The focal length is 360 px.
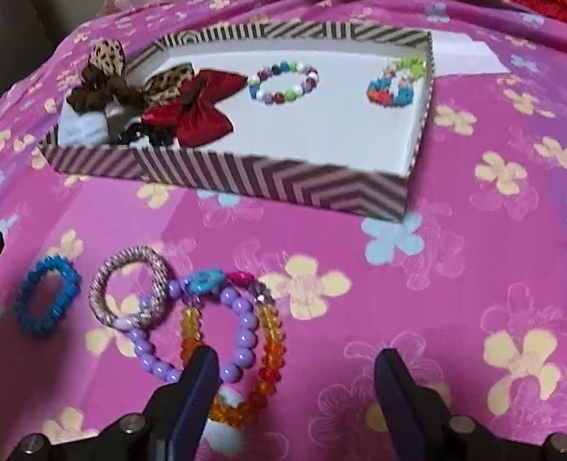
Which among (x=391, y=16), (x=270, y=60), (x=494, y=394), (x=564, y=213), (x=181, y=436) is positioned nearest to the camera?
(x=181, y=436)

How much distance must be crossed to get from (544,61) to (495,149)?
0.25m

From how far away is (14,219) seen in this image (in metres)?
0.28

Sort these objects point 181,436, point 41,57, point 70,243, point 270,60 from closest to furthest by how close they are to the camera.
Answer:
point 181,436 → point 70,243 → point 270,60 → point 41,57

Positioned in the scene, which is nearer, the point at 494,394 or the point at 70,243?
the point at 494,394

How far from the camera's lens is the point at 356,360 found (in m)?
0.15

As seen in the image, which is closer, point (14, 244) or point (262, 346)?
point (262, 346)

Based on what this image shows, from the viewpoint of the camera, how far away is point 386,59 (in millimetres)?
324

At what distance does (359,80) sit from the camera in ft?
0.99

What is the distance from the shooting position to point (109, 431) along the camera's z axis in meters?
0.07

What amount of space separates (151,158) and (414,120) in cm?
19.4

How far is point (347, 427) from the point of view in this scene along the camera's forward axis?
13.4cm

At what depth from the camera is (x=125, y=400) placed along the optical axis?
15.5 centimetres

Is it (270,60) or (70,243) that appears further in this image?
(270,60)

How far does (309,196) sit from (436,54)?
0.845 ft

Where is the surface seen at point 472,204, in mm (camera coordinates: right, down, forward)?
(116, -18, 198)

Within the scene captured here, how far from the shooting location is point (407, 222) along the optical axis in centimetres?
19.7

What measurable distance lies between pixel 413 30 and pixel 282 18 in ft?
0.77

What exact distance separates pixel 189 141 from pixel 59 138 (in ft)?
0.43

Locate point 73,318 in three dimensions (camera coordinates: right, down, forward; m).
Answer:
(-0.134, 0.053, 0.192)

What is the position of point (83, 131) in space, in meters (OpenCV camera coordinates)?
(-0.178, -0.092, 0.273)

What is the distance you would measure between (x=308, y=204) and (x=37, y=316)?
200 mm

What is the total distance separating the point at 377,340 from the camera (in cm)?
15.7
